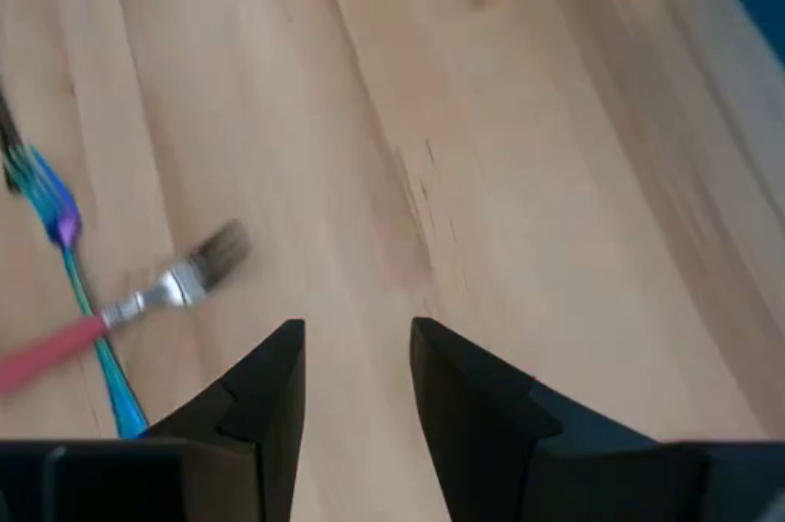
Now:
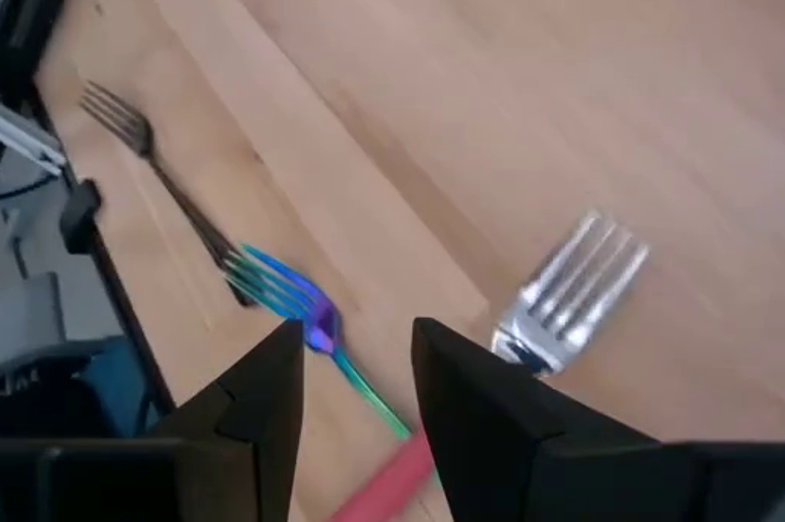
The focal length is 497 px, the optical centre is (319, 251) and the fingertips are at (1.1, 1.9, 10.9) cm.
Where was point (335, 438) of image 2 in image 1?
[39, 306]
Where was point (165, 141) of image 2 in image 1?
out of view
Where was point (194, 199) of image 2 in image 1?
[5, 96]
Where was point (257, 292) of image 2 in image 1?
[25, 184]
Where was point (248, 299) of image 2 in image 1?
[15, 186]
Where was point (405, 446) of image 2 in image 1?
[85, 321]
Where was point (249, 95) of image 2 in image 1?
[87, 46]
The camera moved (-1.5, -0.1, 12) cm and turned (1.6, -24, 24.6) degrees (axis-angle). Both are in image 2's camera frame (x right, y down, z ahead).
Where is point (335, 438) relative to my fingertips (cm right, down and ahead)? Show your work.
In image 1: (39, 306)
Lens distortion: small
Without the rotation = (39, 306) rotated by (-1.6, 24, -24.6) degrees = (310, 371)
Parallax in y = 371 - 438 = -67 px
Pixels from centre = 371 - 251 = 120 px
Depth = (focal length * move down - pixels from centre * move ahead) / parallax = (497 * (-0.1) - 120 * 12) / (-67) = (-49.7 - 1440) / (-67) = -1489.7 / (-67) = 22.2 cm
Right of the camera = (x - centre x) * depth / focal length = (335 - 319) * 22.2 / 497 = 0.7 cm
Down from the camera = (y - centre y) * depth / focal length = (438 - 251) * 22.2 / 497 = 8.4 cm
Offset = (right, down, depth) - fingertips = (0.7, 8.4, 22.2) - (1.1, 1.9, 10.9) = (-0.4, 6.5, 11.3) cm
Would the fingertips close on that exact spot? no
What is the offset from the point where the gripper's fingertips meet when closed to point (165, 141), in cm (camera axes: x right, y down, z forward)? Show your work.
In image 1: out of view, so can't triangulate
Depth ≈ 30.7 cm
Right of the camera = (x - centre x) * depth / focal length = (165 - 319) * 30.7 / 497 = -9.5 cm
Down from the camera = (y - centre y) * depth / focal length = (141 - 251) * 30.7 / 497 = -6.8 cm
Offset = (right, down, depth) - fingertips = (-9.5, -6.8, 30.7) - (1.1, 1.9, 10.9) = (-10.6, -8.7, 19.8) cm
Would the fingertips close on that exact spot? no
